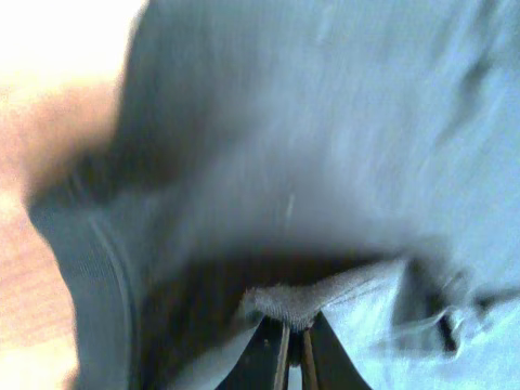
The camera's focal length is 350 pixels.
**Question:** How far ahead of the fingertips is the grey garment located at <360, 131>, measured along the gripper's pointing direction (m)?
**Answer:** 0.076 meters

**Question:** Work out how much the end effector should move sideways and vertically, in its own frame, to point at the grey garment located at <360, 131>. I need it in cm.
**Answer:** right: 2.7 centimeters / up: 3.1 centimeters

